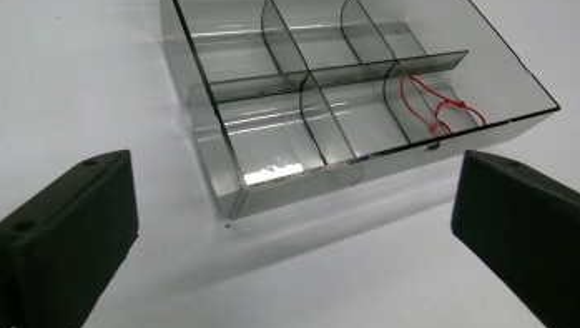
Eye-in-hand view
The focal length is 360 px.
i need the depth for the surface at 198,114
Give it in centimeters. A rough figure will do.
16 centimeters
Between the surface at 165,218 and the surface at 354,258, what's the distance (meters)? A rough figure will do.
0.09 meters
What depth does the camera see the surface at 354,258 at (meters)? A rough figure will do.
0.17 meters
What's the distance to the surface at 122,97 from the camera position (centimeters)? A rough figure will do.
17 centimeters
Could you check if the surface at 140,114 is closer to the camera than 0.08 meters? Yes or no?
no
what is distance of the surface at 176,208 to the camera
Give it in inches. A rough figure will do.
6 inches
